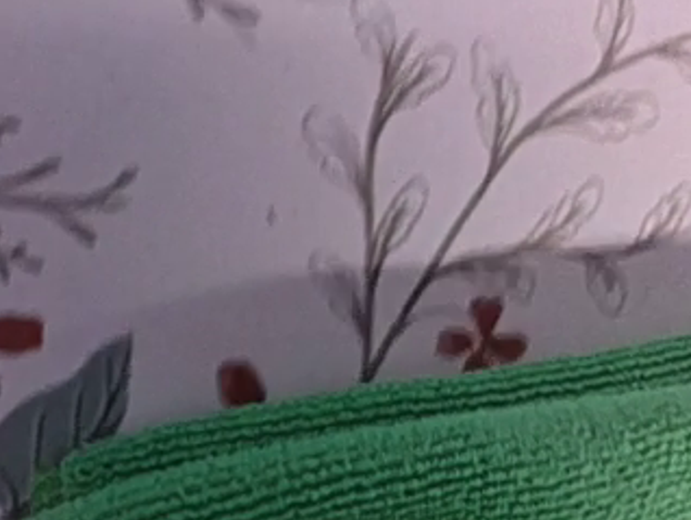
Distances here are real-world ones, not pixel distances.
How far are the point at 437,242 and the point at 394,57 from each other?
2.5 centimetres

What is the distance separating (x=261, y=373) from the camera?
9.5cm

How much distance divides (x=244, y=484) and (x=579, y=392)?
1.84 inches

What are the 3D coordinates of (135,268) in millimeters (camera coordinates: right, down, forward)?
(-26, 1, 91)

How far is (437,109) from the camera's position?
0.10 metres

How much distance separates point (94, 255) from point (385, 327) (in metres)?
0.04

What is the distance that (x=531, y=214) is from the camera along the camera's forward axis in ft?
0.32

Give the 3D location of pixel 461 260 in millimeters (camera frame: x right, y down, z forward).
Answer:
(15, 0, 98)

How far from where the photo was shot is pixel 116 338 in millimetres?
91

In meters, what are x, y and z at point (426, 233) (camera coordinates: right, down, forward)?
(0.011, -0.003, 0.097)

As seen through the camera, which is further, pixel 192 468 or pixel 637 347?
pixel 637 347

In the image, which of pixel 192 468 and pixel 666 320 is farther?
pixel 666 320

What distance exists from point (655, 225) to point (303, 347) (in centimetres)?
5.4

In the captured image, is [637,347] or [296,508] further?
[637,347]

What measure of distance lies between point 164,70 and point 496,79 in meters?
0.04

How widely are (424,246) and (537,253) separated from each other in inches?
0.64

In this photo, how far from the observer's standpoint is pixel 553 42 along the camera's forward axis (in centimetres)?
9.7

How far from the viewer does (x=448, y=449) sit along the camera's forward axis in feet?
0.28

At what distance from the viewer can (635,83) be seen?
9.9 cm

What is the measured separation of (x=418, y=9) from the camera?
9.3 cm

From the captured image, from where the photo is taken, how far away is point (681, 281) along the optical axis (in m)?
0.10
